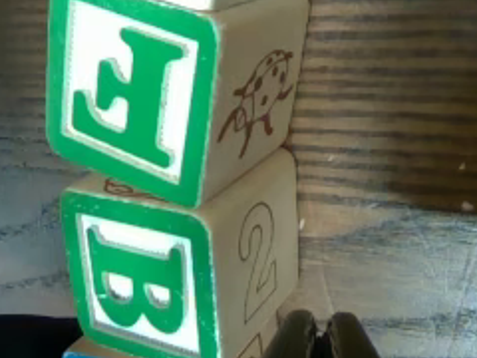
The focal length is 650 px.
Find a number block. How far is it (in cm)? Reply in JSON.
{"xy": [185, 273], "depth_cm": 10.0}
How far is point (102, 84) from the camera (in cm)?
9.6
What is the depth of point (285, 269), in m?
0.122
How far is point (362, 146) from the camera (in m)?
0.116
